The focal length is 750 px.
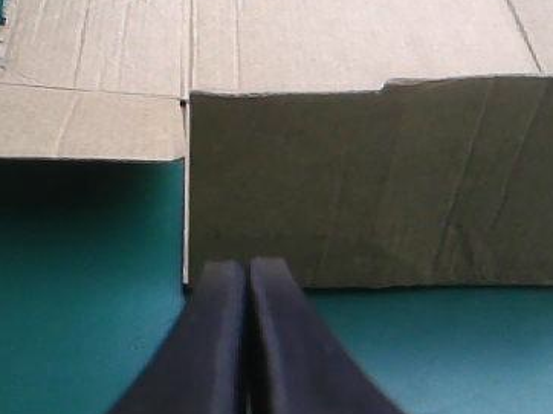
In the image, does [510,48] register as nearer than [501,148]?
No

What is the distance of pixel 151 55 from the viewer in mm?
380

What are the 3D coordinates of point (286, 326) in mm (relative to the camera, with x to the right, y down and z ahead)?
(1, 15, 96)

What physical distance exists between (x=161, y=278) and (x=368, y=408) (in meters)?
0.233

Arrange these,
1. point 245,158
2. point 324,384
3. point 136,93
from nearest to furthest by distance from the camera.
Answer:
point 324,384 → point 245,158 → point 136,93

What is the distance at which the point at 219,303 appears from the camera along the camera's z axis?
0.102m

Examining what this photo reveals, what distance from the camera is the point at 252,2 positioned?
41.0 centimetres

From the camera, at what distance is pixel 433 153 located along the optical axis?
0.255 m

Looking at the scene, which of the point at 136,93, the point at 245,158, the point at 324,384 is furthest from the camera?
the point at 136,93

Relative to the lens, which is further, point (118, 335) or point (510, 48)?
point (510, 48)

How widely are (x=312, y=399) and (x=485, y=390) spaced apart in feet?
0.740

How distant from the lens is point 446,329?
30.2cm

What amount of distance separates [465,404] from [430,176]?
85 mm

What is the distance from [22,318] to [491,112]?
0.611 feet

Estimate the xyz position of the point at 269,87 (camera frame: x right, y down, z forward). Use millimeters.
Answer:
(-3, -59, 373)

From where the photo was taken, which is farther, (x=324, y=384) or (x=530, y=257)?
(x=530, y=257)

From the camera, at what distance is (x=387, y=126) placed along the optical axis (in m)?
0.242

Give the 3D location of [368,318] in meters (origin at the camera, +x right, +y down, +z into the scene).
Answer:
(0.035, 0.043, 0.303)

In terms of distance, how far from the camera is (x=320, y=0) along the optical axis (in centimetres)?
41.6

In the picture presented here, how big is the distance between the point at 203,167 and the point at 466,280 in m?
0.124

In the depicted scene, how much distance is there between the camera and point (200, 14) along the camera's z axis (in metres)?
0.400

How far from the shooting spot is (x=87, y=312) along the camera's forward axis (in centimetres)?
29.5

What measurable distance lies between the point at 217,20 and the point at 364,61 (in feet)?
0.269
